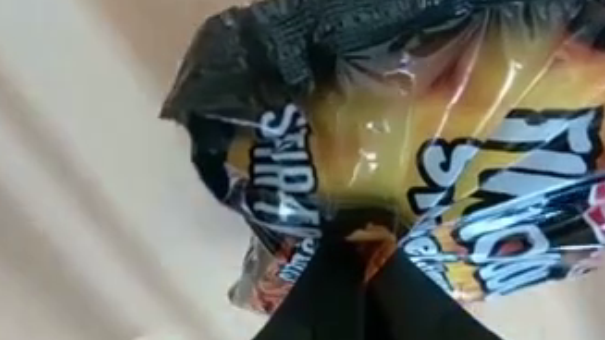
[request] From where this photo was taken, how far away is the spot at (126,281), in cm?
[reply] About 20.4 cm.
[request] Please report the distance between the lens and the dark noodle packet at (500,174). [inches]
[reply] About 3.8 in.
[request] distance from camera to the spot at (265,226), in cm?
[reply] About 10.0 cm.
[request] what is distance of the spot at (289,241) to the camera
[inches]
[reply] About 3.9 in.
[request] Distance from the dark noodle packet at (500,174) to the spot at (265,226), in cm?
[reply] About 3.9 cm.
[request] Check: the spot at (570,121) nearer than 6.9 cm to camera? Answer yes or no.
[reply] No.
